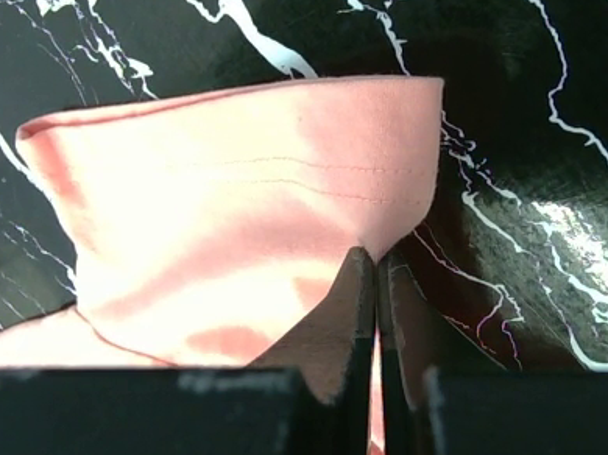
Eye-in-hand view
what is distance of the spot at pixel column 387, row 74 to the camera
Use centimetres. Around 15.2 cm.
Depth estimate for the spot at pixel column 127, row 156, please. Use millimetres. Around 204 mm.
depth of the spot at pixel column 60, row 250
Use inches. Around 11.4 in.
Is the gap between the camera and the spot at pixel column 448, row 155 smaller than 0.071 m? No.
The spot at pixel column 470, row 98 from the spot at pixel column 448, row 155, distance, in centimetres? Around 1.7 cm.
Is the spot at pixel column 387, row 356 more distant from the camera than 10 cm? No.
